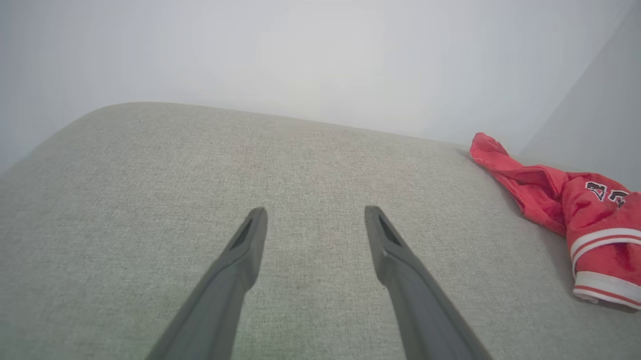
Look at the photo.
Relative to the camera, the garment located at (576, 210) sits at a depth of 262 mm.
The camera's distance to pixel (421, 66) comes out to 555 mm.
From the garment located at (576, 210) to pixel (422, 104) it is 412 mm.
The camera depth at pixel (422, 104) is 614 mm.
